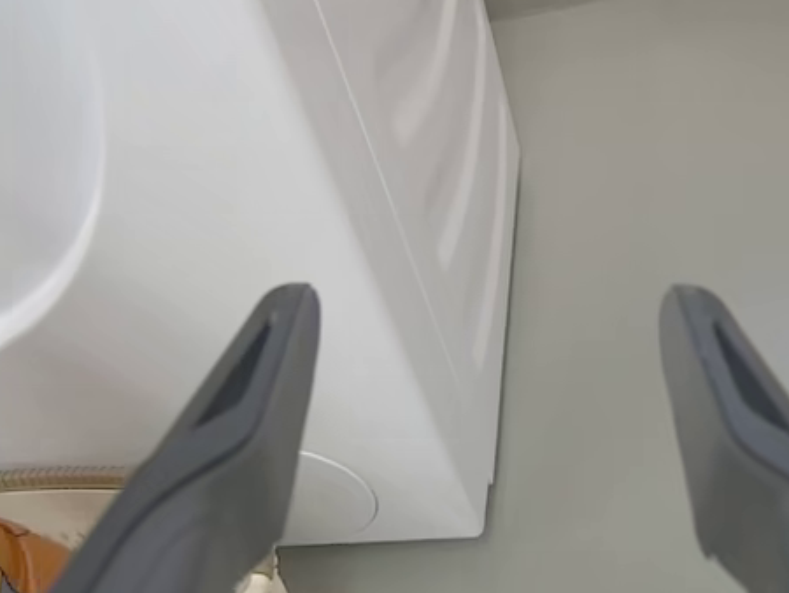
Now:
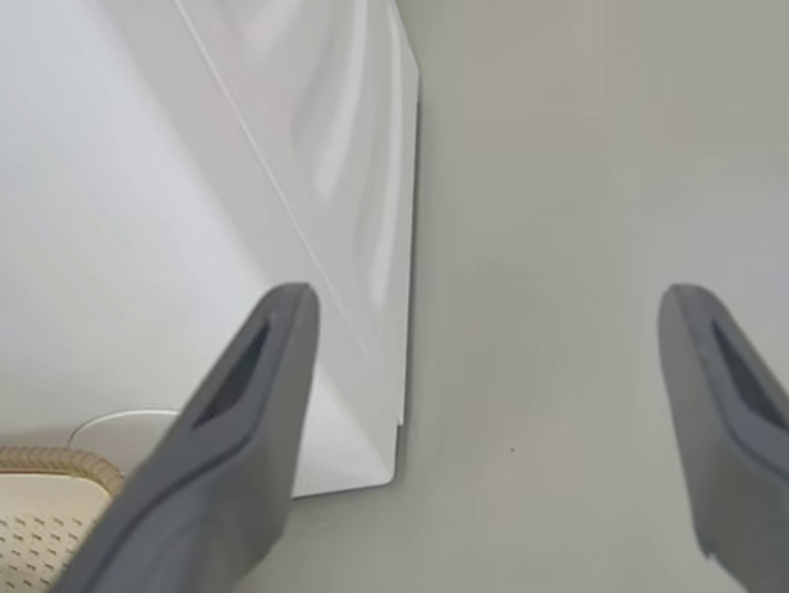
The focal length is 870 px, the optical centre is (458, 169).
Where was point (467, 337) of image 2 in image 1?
[556, 410]
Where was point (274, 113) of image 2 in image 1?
[412, 195]
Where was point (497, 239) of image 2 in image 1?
[587, 319]
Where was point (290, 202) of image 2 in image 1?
[420, 274]
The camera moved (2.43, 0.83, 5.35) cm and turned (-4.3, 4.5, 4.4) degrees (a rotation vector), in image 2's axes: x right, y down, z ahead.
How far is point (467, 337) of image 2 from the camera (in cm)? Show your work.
Same point in image 1: (556, 410)
Lens distortion: small
With the camera's turn undone = (556, 410) rotated by (4.3, -4.5, -4.4) degrees = (501, 334)
Disparity in x = 501 - 467 = 34 px
Pixels from centre = 501 - 458 = 43 px
Depth = (focal length × move right - pixels from centre × move ahead) / disparity = (870 × 2.43 - 43 × 5.35) / 34 = (2114.1 - 230.05) / 34 = 1884.05 / 34 = 55.4 cm
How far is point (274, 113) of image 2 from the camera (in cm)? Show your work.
Same point in image 1: (412, 195)
Lens distortion: small
With the camera's turn undone = (412, 195) rotated by (4.3, -4.5, -4.4) degrees = (343, 136)
Disparity in x = 343 - 274 = 69 px
Pixels from centre = 343 - 458 = -115 px
Depth = (focal length × move right - pixels from centre × move ahead) / disparity = (870 × 2.43 - (-115) × 5.35) / 69 = (2114.1 - (-615.25)) / 69 = 2729.35 / 69 = 39.6 cm
